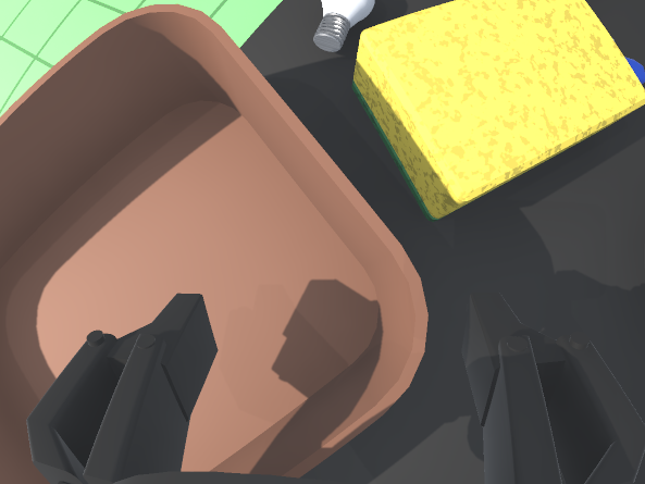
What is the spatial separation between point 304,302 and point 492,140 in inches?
3.29

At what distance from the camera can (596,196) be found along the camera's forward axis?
0.155 metres

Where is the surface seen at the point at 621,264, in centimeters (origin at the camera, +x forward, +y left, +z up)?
(15.2, -13.2, -1.1)

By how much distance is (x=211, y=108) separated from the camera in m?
0.156

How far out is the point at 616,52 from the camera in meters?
0.122

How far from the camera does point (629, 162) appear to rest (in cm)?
15.8

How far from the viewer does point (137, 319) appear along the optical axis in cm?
14.6

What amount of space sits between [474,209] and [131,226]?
5.24 inches

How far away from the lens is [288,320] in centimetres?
14.6

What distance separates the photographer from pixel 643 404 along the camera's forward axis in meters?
0.144

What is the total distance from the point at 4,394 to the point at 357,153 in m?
0.186

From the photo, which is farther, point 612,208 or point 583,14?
point 612,208

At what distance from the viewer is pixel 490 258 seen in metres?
0.152

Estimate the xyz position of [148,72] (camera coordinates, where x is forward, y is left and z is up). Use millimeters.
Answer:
(125, 60, 56)

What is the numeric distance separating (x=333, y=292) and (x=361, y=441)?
0.058 m
